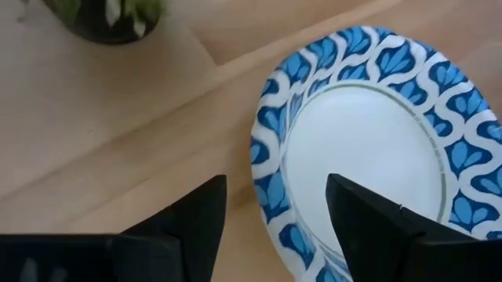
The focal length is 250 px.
Q1. Sideways adjustment for the small green potted plant? [m]
A1. left: 0.094

Q2. how far away is the small green potted plant from the camera in this shot
[m]
A2. 0.150

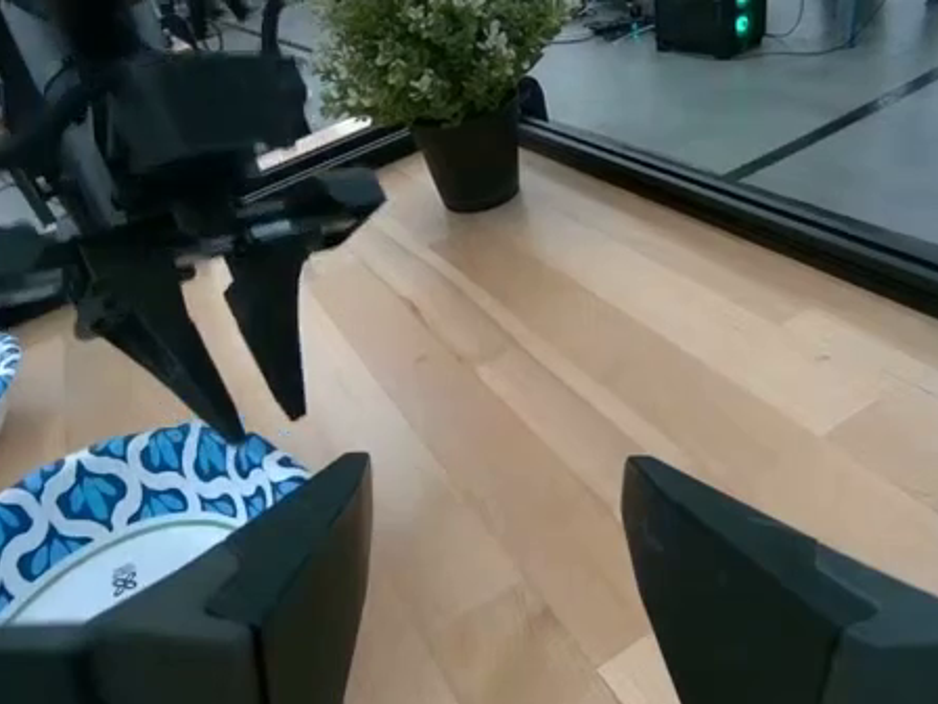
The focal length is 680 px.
Q3. Sideways adjustment for the small green potted plant? [m]
A3. left: 0.023

Q4. how far away is the small green potted plant from the camera in this shot
[m]
A4. 0.439

